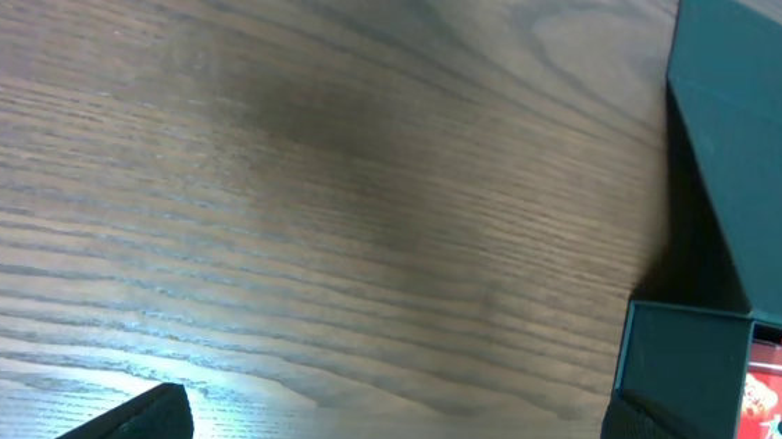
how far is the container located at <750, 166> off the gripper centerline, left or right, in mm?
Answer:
right by 244 millimetres
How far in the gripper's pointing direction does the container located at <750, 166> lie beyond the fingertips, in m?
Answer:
0.229 metres
